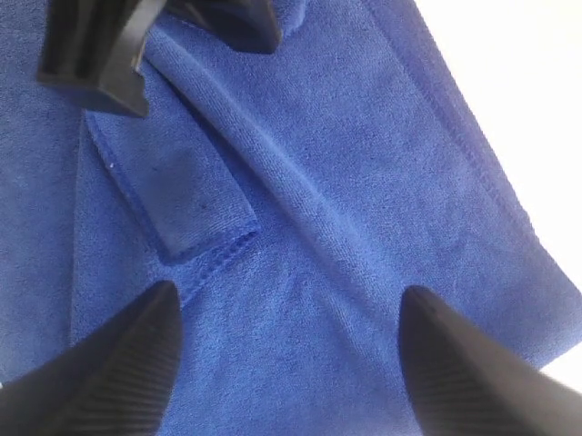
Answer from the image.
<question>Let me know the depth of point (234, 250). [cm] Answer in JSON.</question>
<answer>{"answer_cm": 22.6}</answer>
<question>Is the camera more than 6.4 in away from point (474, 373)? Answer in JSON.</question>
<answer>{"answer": false}</answer>
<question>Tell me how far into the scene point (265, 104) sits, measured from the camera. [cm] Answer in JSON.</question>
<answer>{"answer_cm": 22.7}</answer>
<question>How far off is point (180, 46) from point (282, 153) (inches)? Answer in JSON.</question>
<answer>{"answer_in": 2.8}</answer>
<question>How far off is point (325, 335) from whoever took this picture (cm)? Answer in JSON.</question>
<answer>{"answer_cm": 22.5}</answer>
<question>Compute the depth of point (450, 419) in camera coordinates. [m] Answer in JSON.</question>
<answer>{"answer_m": 0.088}</answer>
